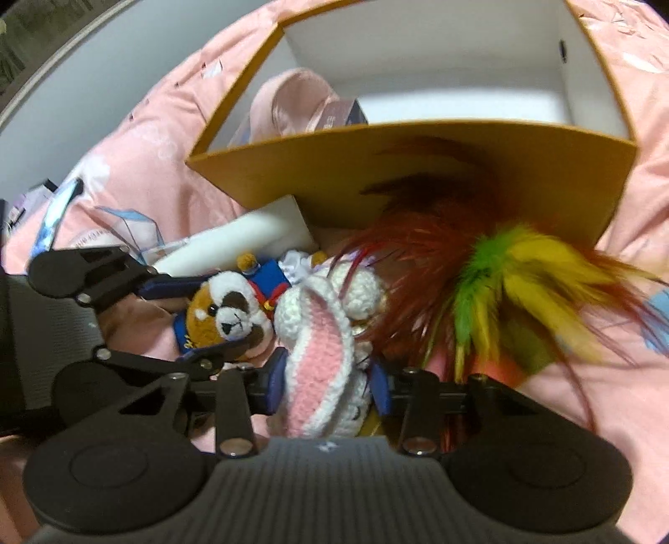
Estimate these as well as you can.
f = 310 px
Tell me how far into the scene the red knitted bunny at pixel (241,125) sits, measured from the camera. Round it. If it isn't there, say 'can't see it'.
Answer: can't see it
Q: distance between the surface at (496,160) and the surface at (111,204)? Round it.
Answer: A straight line from the surface at (496,160) to the surface at (111,204) would be 12 inches long.
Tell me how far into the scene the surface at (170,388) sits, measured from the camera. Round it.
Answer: Relative to the camera, the surface at (170,388) sits at a depth of 3 inches.
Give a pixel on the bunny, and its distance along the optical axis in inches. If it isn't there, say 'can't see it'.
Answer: (322,355), 4 inches
